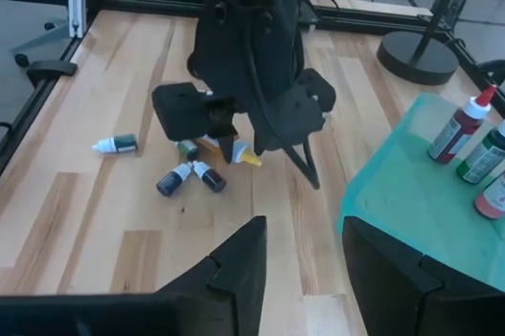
Query: Any idea how wide the small red bottle located at (465, 121) is?
Result: 3 centimeters
Query: Find the depth of the small red bottle located at (465, 121).
Result: 39 centimeters
Query: Compute the real length of the small red bottle located at (465, 121).
Result: 12 centimeters
